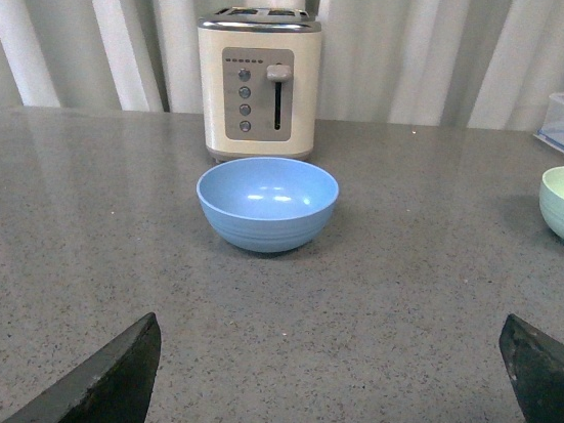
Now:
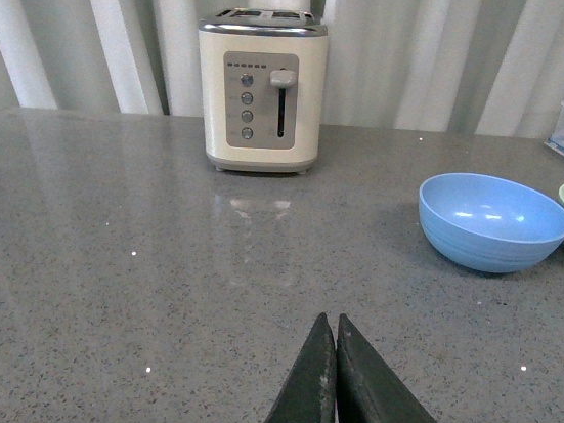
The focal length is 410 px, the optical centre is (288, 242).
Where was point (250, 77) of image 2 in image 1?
[247, 72]
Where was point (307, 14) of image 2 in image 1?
[302, 12]
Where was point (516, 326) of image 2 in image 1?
[500, 301]
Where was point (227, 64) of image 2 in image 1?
[225, 59]
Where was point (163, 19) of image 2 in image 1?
[163, 19]
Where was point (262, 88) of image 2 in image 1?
[259, 83]
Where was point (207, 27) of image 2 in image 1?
[205, 24]
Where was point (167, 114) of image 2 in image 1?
[167, 111]
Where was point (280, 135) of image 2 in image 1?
[277, 128]
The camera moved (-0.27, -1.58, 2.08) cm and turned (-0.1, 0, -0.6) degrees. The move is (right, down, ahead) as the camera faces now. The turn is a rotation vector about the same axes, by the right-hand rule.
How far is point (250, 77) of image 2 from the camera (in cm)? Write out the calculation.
Same point in image 1: (247, 72)
Lens distortion: small
Without the rotation = (247, 72) rotated by (0.1, 0, 0.6) degrees = (249, 71)
Disparity in y = 71 - 77 = -6 px, too small to triangulate
Depth by eye ≈ 46.6 cm
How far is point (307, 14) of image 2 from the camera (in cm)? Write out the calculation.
Same point in image 1: (302, 12)
Lens distortion: small
Without the rotation = (302, 12) rotated by (0.1, 0, 0.6) degrees = (304, 11)
Disparity in x = 304 - 307 = -3 px, too small to triangulate
Depth by eye ≈ 60.3 cm
